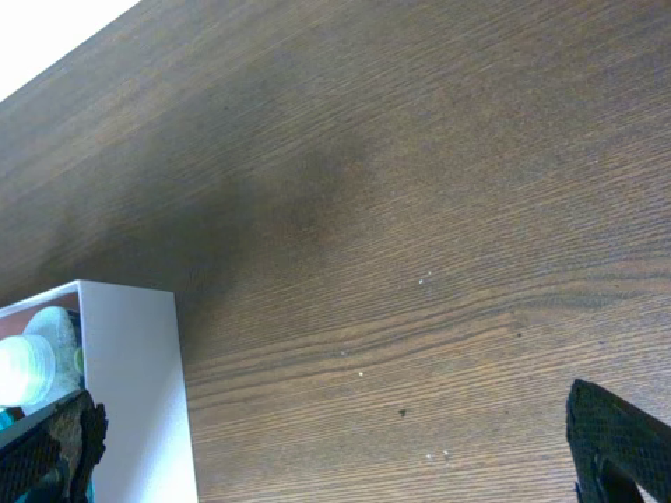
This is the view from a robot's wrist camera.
### Does the spot at <137, 108> appear deeper in the image than the spot at <448, 63>? Yes or no?
Yes

### Let me know the depth of the spot at <92, 55>. Reply in plain English.
It's 19.1 inches away.

### Can you tell me whether the spot at <245, 77> or the spot at <380, 298> is closer to the camera? Reply in plain English.
That's the spot at <380, 298>.

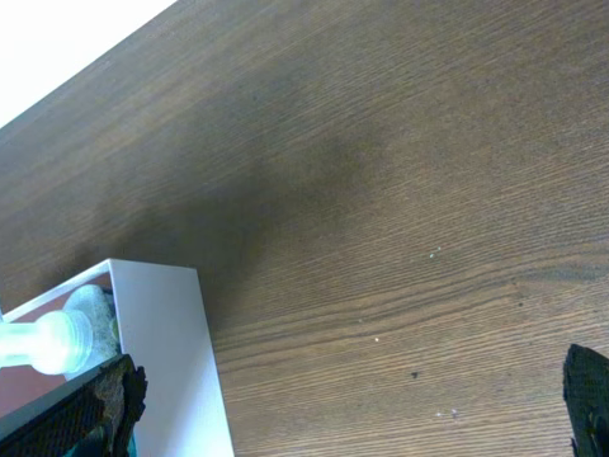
### Does the spot at <445, 90> appear deeper in the image than the spot at <232, 36>? Yes or no?
No

### Let me know the depth of the spot at <301, 69>. Reply in plain English.
It's 15.0 inches away.

### Can you tell me whether the spot at <284, 366> or the spot at <524, 196> is closer to the camera? Reply in plain English.
That's the spot at <524, 196>.

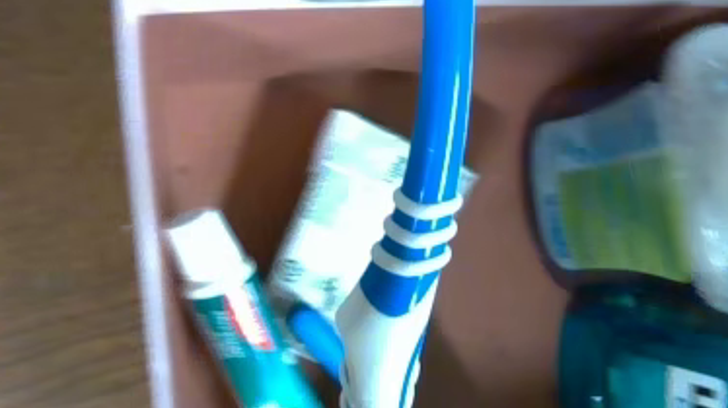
### Does the spot at <725, 230> appear deeper in the image than the spot at <322, 183>? Yes or no?
No

### Let me know the depth of the spot at <633, 12>. Reply in plain English.
It's 7.9 inches away.

### Can you tell me whether the spot at <656, 228> or the spot at <370, 39> is closer to the camera? Reply in plain English.
That's the spot at <656, 228>.

